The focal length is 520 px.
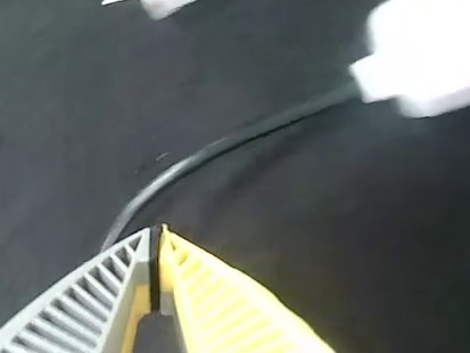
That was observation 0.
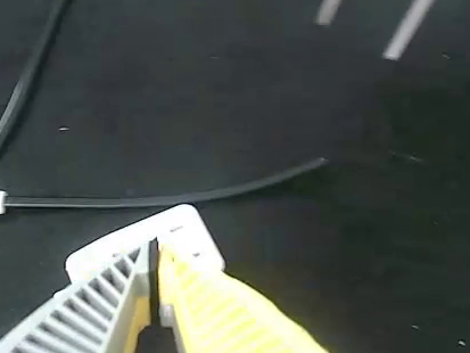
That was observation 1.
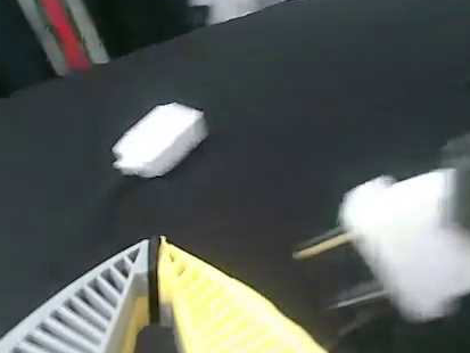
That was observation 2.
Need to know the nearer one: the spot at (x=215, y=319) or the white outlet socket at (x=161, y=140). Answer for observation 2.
spot at (x=215, y=319)
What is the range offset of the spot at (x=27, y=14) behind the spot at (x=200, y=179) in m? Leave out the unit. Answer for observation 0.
0.025
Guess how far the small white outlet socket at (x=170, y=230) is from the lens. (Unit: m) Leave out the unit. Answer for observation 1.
0.180
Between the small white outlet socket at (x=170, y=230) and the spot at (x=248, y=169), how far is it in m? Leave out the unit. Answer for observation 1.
0.057
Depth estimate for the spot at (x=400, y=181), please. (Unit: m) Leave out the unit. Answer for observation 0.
0.143
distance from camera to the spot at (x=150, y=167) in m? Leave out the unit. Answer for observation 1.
0.218
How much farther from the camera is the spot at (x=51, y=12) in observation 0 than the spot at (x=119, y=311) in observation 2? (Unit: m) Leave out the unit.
0.077
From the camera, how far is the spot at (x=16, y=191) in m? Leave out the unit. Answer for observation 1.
0.204
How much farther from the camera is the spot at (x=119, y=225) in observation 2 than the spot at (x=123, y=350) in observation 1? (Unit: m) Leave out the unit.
0.188
